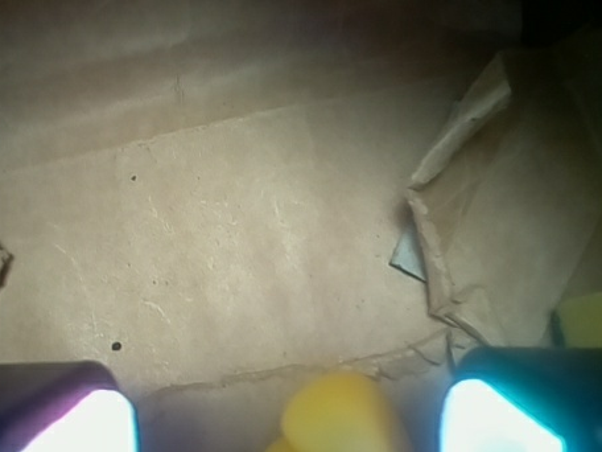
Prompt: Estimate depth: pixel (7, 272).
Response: Approximately 0.095 m.

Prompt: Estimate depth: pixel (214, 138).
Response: Approximately 0.109 m.

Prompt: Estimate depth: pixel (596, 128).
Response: Approximately 0.107 m.

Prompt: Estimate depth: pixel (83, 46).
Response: Approximately 0.102 m.

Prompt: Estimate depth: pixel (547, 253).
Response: Approximately 0.104 m.

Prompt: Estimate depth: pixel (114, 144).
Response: Approximately 0.106 m.

